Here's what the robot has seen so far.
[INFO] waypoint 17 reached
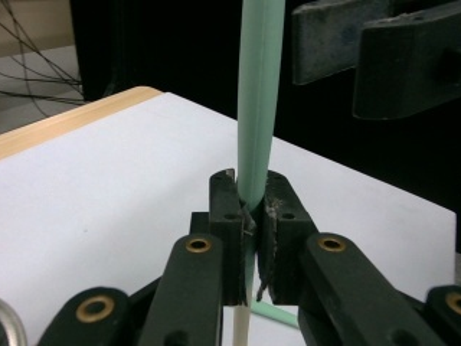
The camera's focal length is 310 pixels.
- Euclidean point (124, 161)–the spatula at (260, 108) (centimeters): 36.6
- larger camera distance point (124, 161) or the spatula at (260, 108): point (124, 161)
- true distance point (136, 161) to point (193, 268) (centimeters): 37.5
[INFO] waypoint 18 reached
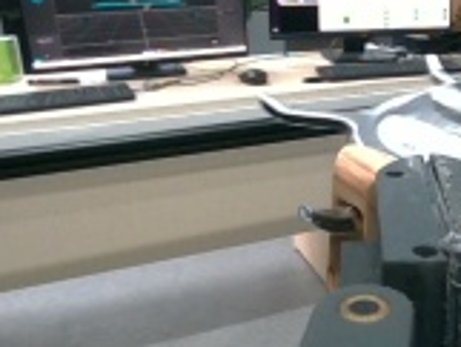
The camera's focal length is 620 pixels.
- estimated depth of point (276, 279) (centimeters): 226.1
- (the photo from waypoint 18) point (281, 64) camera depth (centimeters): 197.3
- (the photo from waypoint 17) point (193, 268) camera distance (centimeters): 6.3
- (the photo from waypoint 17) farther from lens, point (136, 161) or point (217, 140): point (217, 140)
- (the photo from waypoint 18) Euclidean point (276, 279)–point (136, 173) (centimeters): 83.7
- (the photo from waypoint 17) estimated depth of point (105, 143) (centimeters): 43.9
